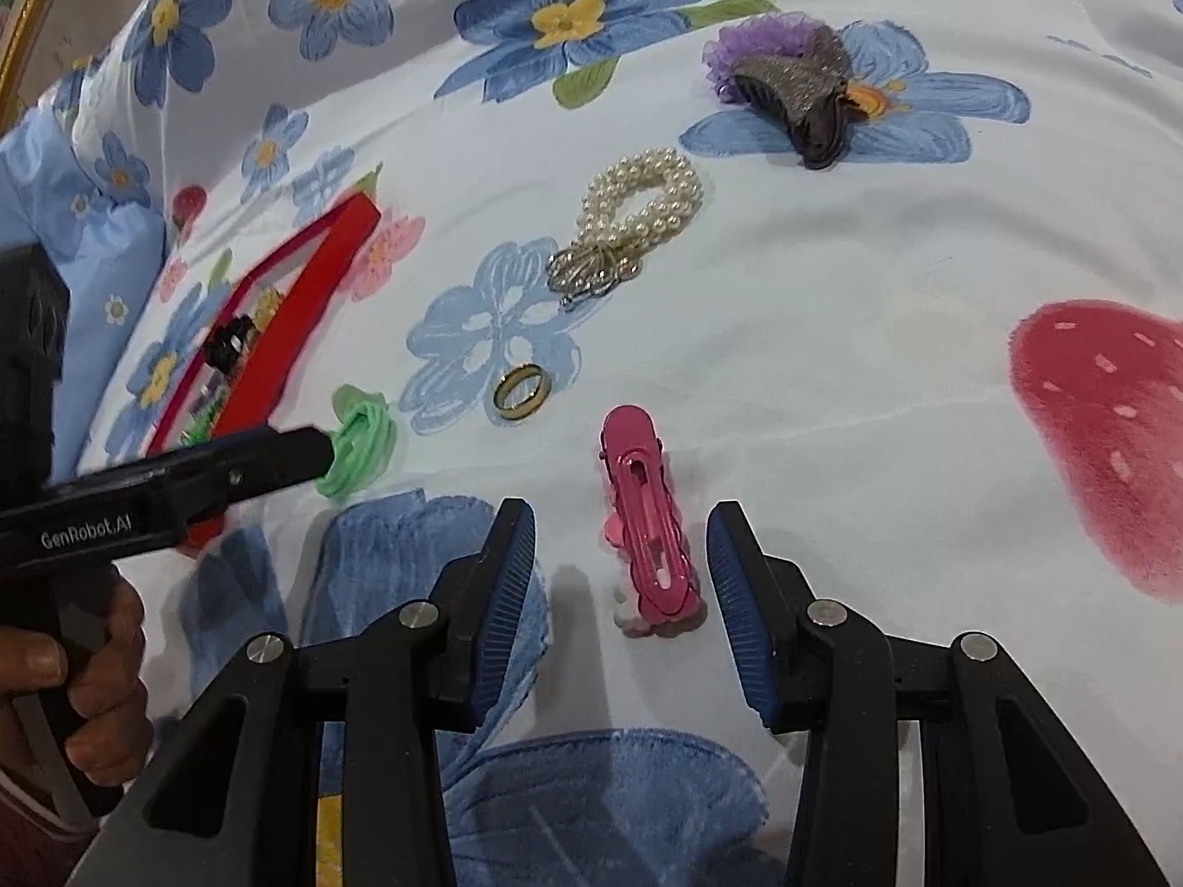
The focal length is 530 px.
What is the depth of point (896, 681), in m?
0.06
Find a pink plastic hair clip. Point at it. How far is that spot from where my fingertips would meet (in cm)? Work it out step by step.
Where the fingertips would meet: at (619, 521), depth ≈ 12.9 cm
Pink plastic hair clip: at (652, 530), depth ≈ 12.9 cm
Ahead = object depth − fingertip depth = 12.9 − 12.9 = 0.0 cm
Right of the fingertips ≈ 0.8 cm
Down from the fingertips ≈ 0.2 cm
Total distance = √(ahead² + right² + down²) = √(0.0² + 0.8² + 0.2²) = 0.8 cm
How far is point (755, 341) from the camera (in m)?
0.16
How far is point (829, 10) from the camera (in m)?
0.30
